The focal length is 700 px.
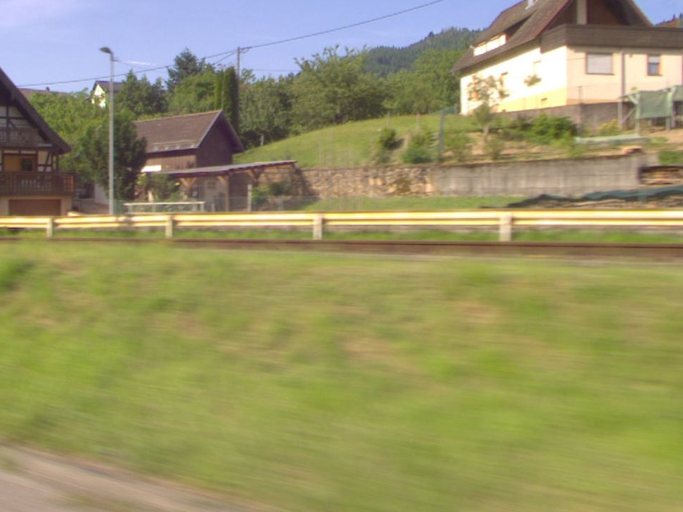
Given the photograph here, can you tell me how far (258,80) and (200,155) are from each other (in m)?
33.4

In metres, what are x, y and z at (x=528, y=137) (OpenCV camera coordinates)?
(9.94, -6.24, 39.60)

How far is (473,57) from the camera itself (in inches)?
2311

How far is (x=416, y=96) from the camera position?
58.7 meters

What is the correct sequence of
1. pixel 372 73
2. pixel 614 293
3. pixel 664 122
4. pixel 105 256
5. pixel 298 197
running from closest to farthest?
pixel 614 293 → pixel 105 256 → pixel 298 197 → pixel 664 122 → pixel 372 73

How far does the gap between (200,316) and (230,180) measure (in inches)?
1009

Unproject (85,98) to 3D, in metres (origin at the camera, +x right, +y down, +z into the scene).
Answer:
(-25.14, -14.91, 64.83)

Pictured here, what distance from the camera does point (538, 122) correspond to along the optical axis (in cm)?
4040

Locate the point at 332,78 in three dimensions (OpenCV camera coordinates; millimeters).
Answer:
(-791, -14078, 57420)

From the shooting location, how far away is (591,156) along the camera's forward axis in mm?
33439

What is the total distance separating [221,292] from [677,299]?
12.0 ft

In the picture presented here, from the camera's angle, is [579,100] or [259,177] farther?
[579,100]

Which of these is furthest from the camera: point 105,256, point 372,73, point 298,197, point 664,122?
point 372,73

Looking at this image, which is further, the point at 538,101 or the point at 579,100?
the point at 579,100

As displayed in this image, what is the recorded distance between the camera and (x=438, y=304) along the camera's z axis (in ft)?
19.3

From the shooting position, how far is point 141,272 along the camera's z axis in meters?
7.15

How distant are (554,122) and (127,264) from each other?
1379 inches

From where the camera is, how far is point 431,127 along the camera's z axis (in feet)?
143

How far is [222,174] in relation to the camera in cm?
3148

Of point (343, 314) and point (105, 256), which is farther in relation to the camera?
point (105, 256)

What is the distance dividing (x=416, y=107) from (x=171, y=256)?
52654 mm

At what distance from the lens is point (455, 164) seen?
114ft

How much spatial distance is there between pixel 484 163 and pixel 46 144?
2332 centimetres
